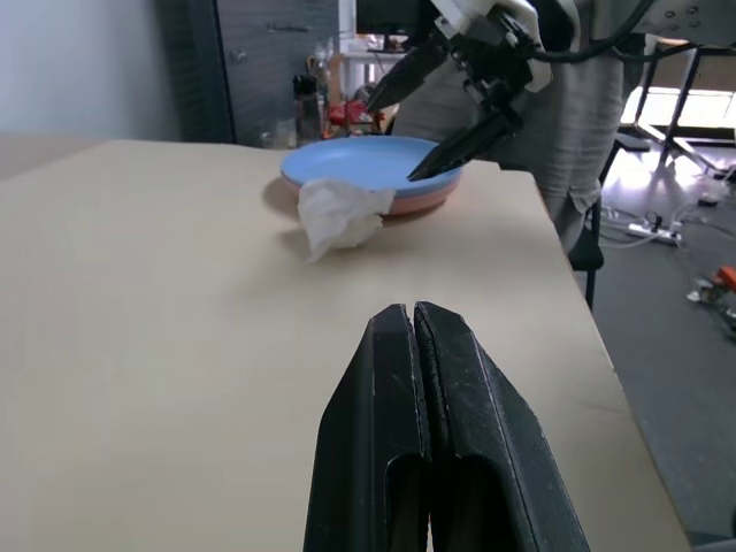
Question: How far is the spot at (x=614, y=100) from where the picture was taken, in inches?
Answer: 30.1 in

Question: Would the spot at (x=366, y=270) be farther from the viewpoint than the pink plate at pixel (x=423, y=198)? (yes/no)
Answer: no

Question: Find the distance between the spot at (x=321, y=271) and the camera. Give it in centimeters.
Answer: 34.1 cm

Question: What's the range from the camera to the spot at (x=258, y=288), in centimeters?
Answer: 32.0 cm

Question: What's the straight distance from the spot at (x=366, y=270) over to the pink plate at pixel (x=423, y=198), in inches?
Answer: 4.6 in

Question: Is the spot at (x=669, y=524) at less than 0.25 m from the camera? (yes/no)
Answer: yes

